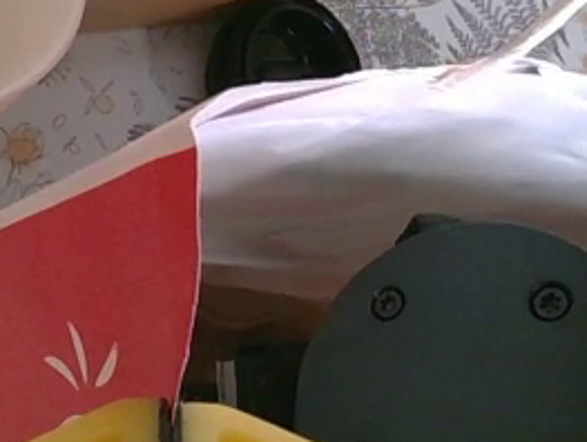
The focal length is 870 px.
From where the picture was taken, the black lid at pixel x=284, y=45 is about 448 mm away.
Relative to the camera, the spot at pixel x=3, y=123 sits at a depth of 360 mm.
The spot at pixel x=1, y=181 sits 355 mm from the camera.
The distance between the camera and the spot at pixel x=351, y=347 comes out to 154 mm.
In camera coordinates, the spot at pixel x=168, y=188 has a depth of 109 mm.
